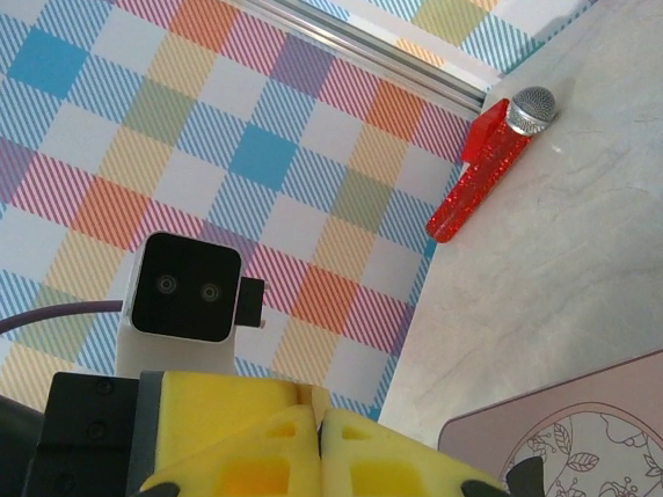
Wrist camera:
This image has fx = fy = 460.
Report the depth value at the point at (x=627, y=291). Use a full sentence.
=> The distance between the camera and the point at (x=627, y=291) comes out to 332 millimetres.
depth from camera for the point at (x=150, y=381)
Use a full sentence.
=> From where the picture was taken, the point at (x=150, y=381) is about 126 millimetres away.
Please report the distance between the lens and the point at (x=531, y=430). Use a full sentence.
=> The point at (x=531, y=430) is at a depth of 244 millimetres.
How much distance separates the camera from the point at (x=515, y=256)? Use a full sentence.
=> The point at (x=515, y=256) lies at roughly 485 millimetres from the camera.
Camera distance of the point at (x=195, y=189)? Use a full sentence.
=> The point at (x=195, y=189) is at a depth of 696 millimetres.
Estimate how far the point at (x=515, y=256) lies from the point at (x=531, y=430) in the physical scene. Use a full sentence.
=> Measured point to point, the point at (x=531, y=430) and the point at (x=515, y=256) are 271 millimetres apart.
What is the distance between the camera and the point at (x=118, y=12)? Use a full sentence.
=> The range from the camera to the point at (x=118, y=12) is 711 millimetres.
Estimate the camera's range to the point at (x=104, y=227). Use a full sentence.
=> The camera is separated from the point at (x=104, y=227) by 657 millimetres.
